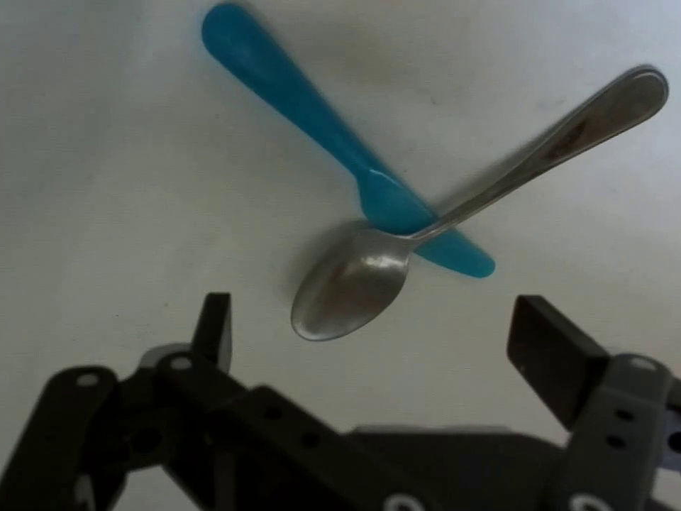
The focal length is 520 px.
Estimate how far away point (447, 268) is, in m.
0.251
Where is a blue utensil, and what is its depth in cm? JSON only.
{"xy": [242, 47], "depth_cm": 21.0}
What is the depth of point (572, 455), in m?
0.079
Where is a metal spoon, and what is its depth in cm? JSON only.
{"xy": [352, 284], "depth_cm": 24.3}
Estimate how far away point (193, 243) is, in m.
0.241
